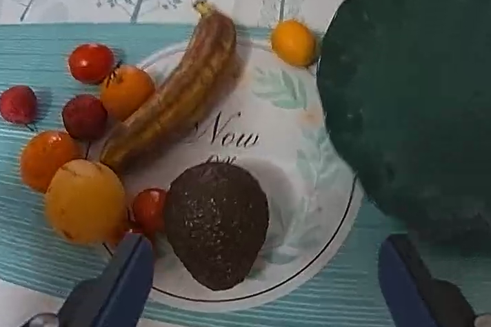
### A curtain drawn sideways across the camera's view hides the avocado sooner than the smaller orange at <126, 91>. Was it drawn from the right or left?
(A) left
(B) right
(B) right

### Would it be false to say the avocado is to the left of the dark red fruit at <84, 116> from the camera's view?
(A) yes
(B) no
(A) yes

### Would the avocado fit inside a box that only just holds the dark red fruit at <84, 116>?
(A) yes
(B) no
(B) no

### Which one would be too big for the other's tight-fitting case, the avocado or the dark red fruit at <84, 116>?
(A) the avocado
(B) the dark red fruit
(A) the avocado

